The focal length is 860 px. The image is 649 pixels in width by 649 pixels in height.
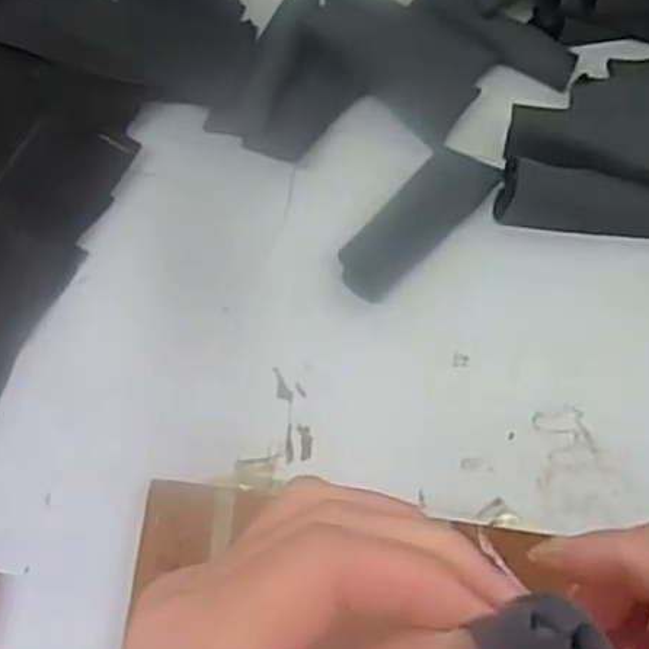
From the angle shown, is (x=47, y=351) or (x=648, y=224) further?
(x=648, y=224)

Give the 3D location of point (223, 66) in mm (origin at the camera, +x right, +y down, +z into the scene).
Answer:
(-61, -152, 512)

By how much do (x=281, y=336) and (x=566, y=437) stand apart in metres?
0.152

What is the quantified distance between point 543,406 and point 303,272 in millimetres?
143

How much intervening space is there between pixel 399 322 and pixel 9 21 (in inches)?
11.39

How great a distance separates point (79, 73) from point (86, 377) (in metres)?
0.185

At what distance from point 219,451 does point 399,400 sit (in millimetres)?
98

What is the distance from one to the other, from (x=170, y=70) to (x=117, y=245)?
0.115m

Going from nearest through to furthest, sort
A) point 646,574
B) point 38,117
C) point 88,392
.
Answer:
point 646,574
point 88,392
point 38,117

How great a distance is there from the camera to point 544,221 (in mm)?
490

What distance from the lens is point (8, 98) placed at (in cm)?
47.7

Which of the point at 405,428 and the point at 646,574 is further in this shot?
the point at 405,428

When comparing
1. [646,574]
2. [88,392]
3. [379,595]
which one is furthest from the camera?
[88,392]

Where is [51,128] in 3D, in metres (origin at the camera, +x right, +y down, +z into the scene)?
(-0.155, -0.111, 0.478)

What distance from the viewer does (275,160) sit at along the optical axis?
50.4cm

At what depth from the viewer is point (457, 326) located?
0.472 metres

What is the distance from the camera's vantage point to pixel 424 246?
48.8cm

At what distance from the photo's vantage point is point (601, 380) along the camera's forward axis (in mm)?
470

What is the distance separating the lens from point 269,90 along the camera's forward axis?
51.0 centimetres

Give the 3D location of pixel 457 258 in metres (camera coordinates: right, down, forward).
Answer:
(0.071, -0.036, 0.487)

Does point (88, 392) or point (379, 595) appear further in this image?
point (88, 392)

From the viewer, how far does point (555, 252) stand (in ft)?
1.636

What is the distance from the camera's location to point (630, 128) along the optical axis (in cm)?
49.8
